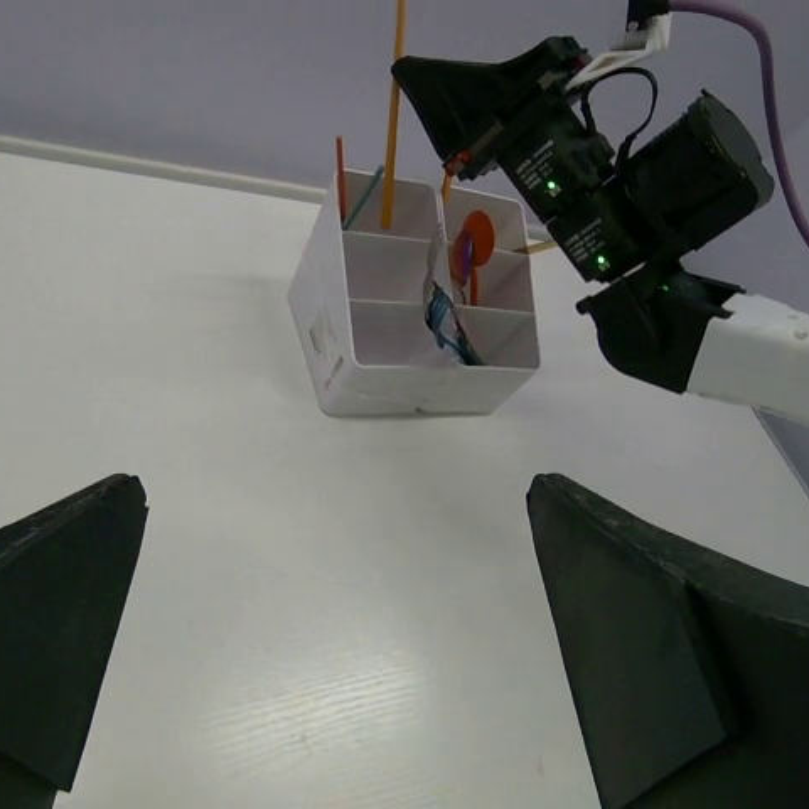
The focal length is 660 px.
Q: What left-right shift would put the TCP in line with the yellow-orange stick at pixel (386, 189)? Tell me briefly.
A: 2.8 centimetres to the right, approximately.
Q: fingertips to the yellow-orange stick at pixel (386, 189), forward component along the gripper's pointing direction only? Tell me briefly.
A: 38.9 centimetres more.
